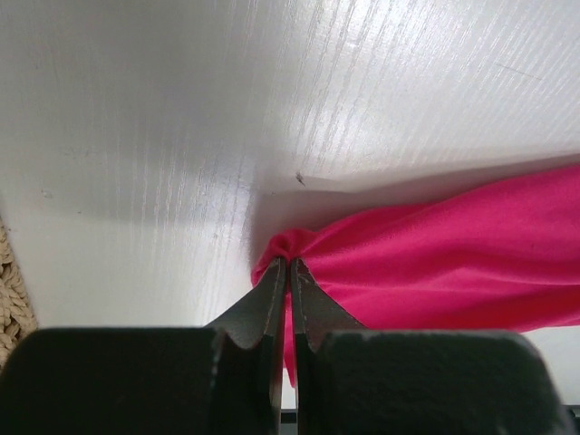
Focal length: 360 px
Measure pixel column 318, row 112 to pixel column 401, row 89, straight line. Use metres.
About 0.030 metres.
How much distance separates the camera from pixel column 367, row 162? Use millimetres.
Approximately 145 millimetres.
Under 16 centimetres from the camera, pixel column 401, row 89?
yes
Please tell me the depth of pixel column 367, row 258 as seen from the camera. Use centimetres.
Approximately 16.5 centimetres.
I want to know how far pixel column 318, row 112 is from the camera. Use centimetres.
About 12.7 centimetres from the camera.
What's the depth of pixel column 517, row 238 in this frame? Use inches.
Somewhere near 6.7 inches.
